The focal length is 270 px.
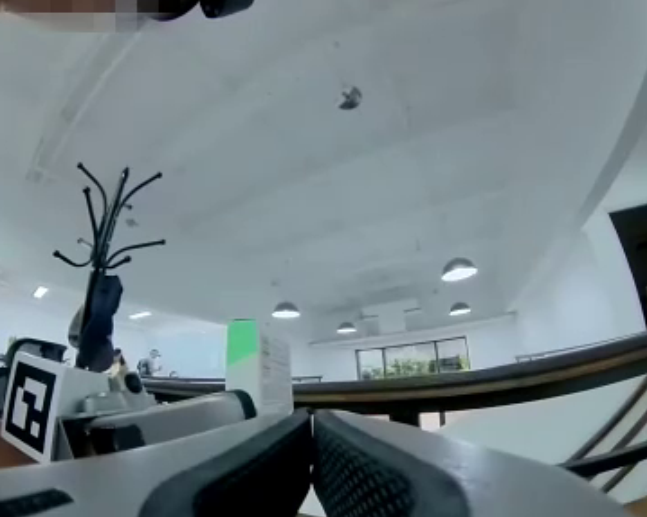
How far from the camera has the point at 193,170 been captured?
3.567 metres

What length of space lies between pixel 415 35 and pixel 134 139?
348.0cm

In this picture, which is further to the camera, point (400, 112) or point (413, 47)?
point (400, 112)

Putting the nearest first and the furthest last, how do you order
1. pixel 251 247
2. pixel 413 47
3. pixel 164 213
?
pixel 413 47 < pixel 164 213 < pixel 251 247

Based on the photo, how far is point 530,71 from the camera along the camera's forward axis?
2.213 meters

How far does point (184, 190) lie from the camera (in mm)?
3854

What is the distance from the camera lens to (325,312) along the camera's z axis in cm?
783.2

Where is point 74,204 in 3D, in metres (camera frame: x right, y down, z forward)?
(-4.141, -0.974, 3.550)

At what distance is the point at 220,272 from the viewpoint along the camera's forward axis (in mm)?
6053

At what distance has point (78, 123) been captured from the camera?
2.469 meters

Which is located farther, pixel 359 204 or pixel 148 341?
pixel 148 341

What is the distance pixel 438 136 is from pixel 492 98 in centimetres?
84.2

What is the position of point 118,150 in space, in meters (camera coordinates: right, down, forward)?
(-2.729, -1.497, 3.005)

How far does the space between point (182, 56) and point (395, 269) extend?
18.649 ft

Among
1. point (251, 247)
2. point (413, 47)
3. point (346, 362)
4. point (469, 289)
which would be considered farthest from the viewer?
point (346, 362)

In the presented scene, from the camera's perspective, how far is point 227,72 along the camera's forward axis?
98.53 inches

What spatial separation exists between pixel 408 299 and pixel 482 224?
2.890 metres

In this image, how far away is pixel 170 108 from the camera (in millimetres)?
2724

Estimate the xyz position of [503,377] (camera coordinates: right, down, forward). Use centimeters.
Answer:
(37.2, 23.8, 47.7)

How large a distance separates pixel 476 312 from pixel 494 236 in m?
2.676

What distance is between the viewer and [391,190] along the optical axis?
13.978ft

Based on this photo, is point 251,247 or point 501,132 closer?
point 501,132

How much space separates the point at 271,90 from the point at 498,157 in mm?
3329
